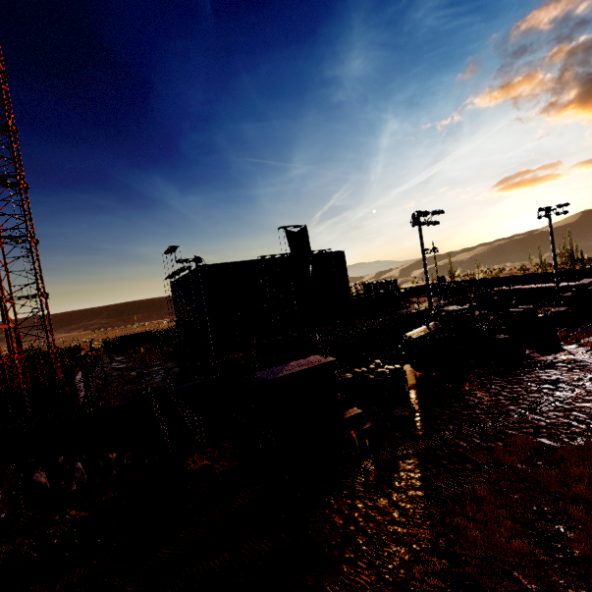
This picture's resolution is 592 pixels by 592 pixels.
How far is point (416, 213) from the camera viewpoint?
22.7 meters

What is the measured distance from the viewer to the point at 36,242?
2828cm

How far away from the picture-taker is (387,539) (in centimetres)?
866

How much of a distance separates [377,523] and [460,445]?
17.5 feet

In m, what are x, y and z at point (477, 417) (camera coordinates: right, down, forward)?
(8.33, 5.57, 14.47)

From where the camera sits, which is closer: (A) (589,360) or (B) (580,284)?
(A) (589,360)

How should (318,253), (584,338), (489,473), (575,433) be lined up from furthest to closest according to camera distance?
(318,253) → (584,338) → (575,433) → (489,473)

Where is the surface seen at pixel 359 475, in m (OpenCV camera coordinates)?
(2.34, 6.57, 11.51)

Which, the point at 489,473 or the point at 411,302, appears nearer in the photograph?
the point at 489,473

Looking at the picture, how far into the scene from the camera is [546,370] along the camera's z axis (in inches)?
735

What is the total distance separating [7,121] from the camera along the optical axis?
2582 cm

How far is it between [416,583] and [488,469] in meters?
5.24

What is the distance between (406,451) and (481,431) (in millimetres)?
3512

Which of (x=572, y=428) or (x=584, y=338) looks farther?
(x=584, y=338)

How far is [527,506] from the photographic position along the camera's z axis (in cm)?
905

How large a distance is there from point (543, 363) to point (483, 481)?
13172 mm

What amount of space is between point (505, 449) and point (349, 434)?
5.83 metres

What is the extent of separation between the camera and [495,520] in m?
8.60

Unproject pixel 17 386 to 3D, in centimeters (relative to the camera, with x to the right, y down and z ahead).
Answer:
(-2432, 788, 2716)

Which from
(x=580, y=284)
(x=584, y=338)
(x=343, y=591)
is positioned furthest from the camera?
(x=580, y=284)

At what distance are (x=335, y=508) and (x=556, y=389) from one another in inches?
533

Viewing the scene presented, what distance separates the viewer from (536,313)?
101ft

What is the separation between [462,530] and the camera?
8523 mm
